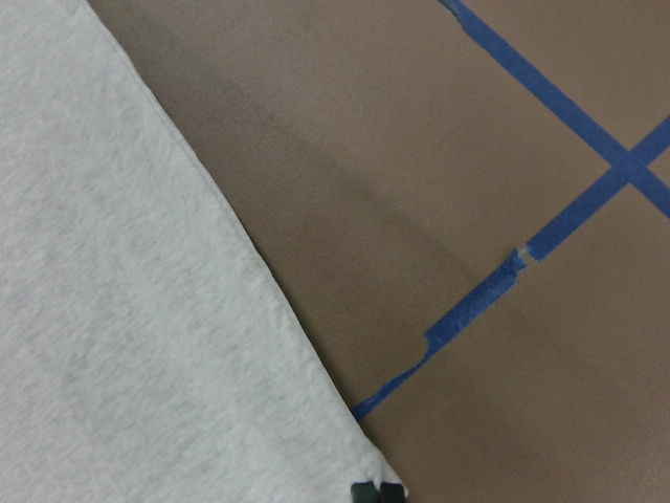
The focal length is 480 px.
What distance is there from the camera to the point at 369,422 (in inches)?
8.49

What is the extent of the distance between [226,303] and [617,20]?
0.750ft

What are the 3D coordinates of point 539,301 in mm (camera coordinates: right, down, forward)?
(89, 23, 213)

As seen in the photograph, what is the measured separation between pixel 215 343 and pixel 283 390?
0.134ft

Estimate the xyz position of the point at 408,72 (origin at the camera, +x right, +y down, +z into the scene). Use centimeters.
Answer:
(3.6, -8.8, 24.1)

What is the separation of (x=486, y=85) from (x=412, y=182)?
59 millimetres

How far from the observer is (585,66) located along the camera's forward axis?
8.90 inches

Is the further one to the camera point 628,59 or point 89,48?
point 89,48

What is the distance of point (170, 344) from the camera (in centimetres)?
23.5

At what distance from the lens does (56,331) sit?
0.245m

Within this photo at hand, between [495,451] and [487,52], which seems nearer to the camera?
[495,451]

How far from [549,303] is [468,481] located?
84mm

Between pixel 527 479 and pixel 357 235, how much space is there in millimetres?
128

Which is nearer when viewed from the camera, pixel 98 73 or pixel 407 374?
pixel 407 374

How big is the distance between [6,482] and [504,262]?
0.853 feet

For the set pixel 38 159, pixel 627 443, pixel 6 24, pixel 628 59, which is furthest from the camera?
pixel 6 24

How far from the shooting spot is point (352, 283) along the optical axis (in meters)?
0.228

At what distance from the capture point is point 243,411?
0.726 ft

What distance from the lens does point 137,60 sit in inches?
10.60

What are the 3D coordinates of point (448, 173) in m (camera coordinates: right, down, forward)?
(0.053, -0.036, 0.229)

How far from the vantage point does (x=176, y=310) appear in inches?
9.37

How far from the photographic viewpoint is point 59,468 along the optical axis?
231 millimetres

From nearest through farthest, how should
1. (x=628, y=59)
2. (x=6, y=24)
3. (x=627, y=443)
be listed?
(x=627, y=443)
(x=628, y=59)
(x=6, y=24)
